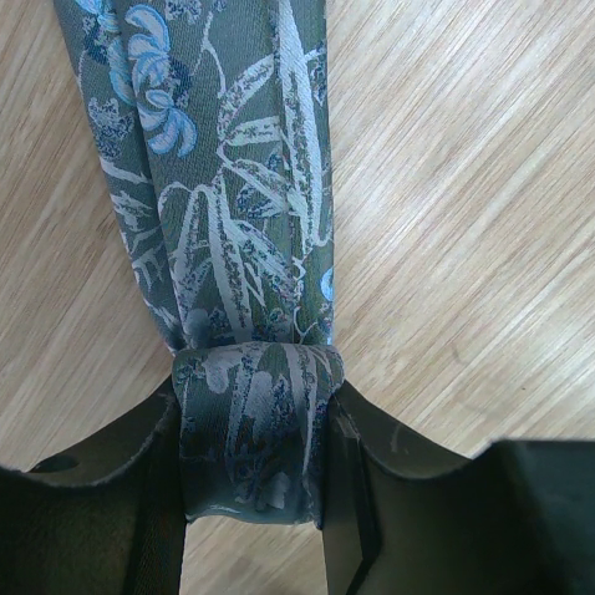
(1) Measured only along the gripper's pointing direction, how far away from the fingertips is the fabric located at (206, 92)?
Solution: roughly 1.1 in
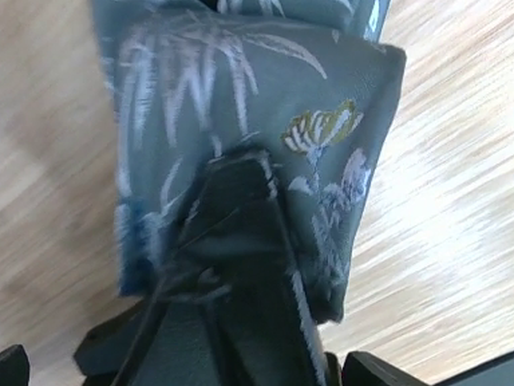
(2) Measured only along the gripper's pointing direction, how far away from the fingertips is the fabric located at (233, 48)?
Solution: roughly 1.0 in
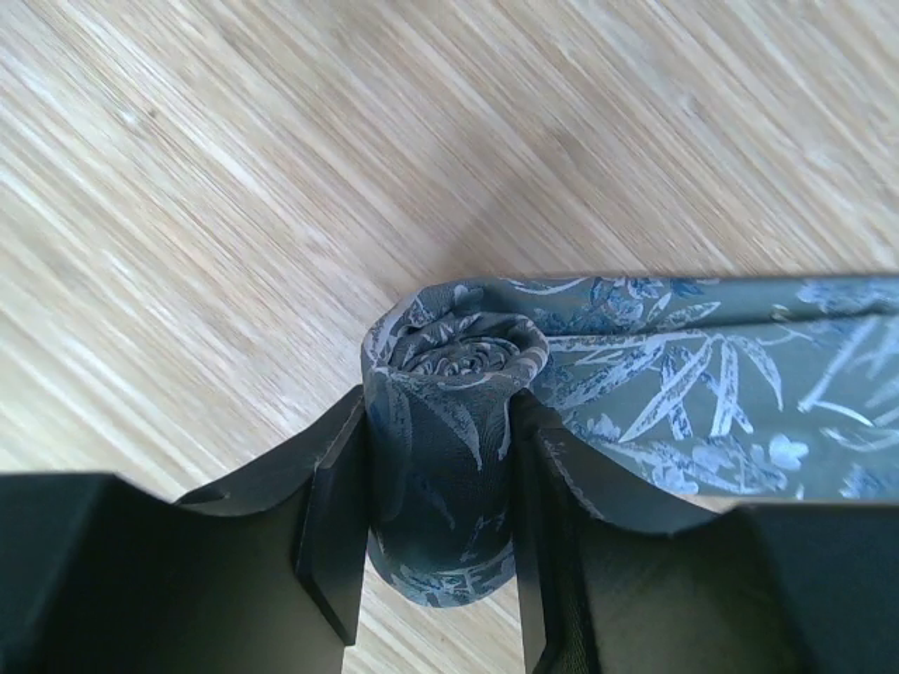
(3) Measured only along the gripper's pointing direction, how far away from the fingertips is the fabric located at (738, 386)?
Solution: roughly 0.6 in
